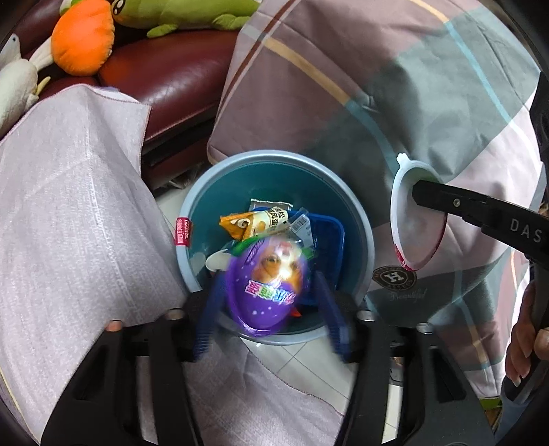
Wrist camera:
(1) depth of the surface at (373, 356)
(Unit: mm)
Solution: About 51 millimeters.
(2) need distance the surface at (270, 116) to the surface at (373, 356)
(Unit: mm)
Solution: About 292 millimeters.
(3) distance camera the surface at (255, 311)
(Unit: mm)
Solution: About 104 millimeters.
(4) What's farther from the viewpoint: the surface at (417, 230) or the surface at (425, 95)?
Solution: The surface at (425, 95).
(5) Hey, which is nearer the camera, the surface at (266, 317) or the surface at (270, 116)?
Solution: The surface at (266, 317).
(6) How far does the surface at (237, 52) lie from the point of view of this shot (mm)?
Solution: About 224 millimeters.
